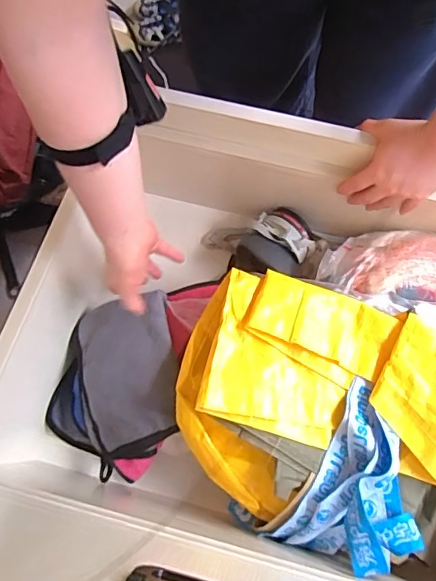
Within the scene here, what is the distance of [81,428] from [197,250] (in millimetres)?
303

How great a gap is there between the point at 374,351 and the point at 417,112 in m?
0.401

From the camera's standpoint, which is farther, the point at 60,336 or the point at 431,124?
the point at 60,336

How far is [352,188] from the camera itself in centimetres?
59.0

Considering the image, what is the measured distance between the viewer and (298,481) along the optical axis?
53.1 cm

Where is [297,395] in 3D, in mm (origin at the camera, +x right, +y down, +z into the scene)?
(90, 114, 544)

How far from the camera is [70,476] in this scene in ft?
2.271

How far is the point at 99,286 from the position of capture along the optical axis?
751 mm

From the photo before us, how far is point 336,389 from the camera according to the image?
551 mm

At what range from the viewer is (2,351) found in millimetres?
572

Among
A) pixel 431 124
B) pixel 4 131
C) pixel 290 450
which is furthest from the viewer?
pixel 4 131

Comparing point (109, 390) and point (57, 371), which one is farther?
point (57, 371)

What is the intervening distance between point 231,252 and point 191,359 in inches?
9.48

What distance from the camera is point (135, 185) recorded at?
48.7 centimetres

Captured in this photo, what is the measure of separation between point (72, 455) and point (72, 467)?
1.5 centimetres

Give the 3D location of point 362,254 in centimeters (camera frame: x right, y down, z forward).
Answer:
(19.8, -4.9, 64.1)

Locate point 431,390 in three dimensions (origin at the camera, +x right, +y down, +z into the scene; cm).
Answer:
(23.4, 10.9, 52.0)

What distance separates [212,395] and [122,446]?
16.8 cm

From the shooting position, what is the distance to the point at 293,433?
537 millimetres

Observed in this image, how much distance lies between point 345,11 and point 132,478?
2.150ft

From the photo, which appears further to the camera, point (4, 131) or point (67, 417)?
point (4, 131)

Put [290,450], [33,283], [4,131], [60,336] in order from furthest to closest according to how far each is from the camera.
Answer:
[4,131] → [60,336] → [33,283] → [290,450]

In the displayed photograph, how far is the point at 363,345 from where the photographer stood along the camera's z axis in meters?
0.559
